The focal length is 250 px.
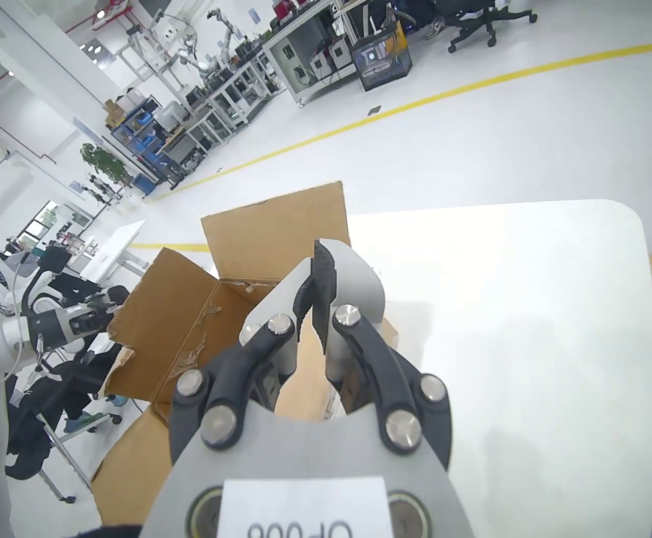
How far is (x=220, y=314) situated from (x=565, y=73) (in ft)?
7.322

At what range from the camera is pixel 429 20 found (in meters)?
2.484

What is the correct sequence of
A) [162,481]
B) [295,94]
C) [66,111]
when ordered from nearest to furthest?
[162,481], [295,94], [66,111]

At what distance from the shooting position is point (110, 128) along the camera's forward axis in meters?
5.008

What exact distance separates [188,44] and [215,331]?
6.046 meters

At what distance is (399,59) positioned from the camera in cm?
228.2

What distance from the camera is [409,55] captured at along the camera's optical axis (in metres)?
2.326

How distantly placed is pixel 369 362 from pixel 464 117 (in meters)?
1.995

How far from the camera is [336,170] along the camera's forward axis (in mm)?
1996

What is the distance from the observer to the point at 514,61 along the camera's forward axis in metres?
1.574

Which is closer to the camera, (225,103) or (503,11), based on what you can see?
(503,11)

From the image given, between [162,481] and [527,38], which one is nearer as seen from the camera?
[162,481]

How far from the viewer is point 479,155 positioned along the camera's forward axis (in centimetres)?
130.3

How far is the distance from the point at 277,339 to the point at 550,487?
350mm

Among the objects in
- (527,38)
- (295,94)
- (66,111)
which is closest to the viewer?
(527,38)

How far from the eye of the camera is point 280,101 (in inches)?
170.40

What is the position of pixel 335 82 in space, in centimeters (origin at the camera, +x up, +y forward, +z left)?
(244.9, 329.3, -24.5)

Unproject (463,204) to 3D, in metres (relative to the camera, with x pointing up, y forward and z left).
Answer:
(0.275, 1.188, -0.727)

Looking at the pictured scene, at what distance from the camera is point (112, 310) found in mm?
352

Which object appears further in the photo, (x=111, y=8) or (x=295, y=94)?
(x=111, y=8)

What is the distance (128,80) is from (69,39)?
1241 millimetres

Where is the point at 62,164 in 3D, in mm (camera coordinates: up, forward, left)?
(2195, 5233, 5864)

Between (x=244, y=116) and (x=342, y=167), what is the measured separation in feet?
11.712
